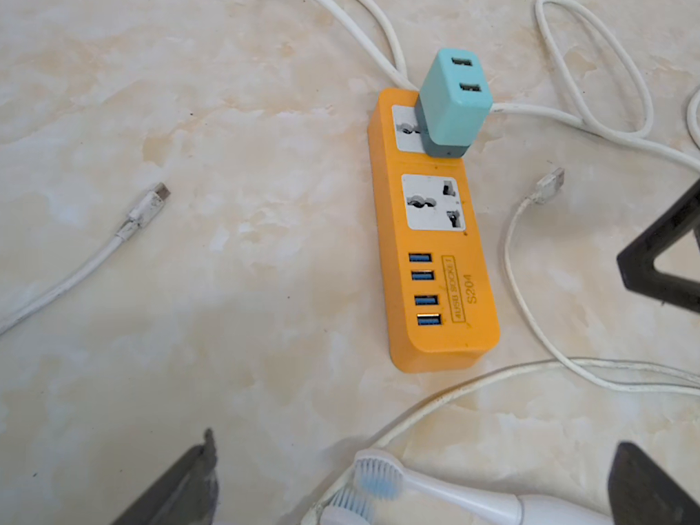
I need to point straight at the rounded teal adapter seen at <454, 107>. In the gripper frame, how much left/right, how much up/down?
2.0 cm right, 2.3 cm up
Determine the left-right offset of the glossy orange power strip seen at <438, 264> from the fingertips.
1.1 cm right
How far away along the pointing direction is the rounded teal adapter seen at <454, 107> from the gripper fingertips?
roughly 17.9 cm
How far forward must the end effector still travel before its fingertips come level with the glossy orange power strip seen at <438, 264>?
roughly 13.8 cm
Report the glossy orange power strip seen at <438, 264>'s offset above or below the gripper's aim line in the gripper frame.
4.3 cm down
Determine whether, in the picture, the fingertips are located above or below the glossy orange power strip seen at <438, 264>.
below
